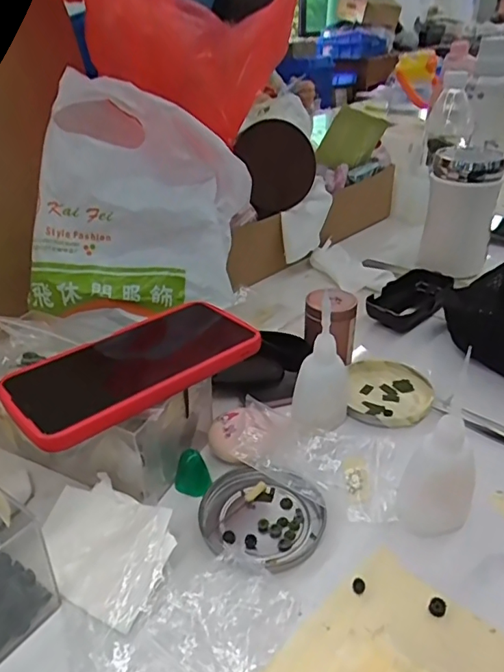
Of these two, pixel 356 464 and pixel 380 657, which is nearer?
pixel 380 657

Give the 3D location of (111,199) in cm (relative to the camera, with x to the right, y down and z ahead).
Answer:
(-12.8, -12.5, 48.6)

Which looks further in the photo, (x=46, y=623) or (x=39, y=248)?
(x=39, y=248)

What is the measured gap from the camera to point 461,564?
1.033ft

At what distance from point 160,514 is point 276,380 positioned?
6.75 inches

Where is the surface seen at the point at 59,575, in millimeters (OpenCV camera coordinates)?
(-112, 140, 310)

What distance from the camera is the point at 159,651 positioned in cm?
26.3

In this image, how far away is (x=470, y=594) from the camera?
0.990 feet

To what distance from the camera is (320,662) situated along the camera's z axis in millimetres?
270

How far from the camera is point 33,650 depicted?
0.913 ft

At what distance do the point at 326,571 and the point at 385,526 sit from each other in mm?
49

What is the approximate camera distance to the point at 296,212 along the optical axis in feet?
2.008

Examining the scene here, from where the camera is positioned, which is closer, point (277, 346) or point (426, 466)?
point (426, 466)

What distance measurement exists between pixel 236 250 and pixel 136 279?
0.155m

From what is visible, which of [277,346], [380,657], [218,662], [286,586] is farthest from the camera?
[277,346]

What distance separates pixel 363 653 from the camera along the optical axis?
242 mm

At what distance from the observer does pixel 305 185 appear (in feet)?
2.057

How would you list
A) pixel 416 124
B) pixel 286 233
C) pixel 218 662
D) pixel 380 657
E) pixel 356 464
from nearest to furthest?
pixel 380 657
pixel 218 662
pixel 356 464
pixel 286 233
pixel 416 124

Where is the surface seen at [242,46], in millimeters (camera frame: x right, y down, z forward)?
(-9, -274, 504)

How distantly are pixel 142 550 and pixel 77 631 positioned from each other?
51mm

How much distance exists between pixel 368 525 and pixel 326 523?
1.03 inches

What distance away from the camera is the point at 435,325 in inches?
21.58

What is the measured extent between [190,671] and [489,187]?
1.748 feet
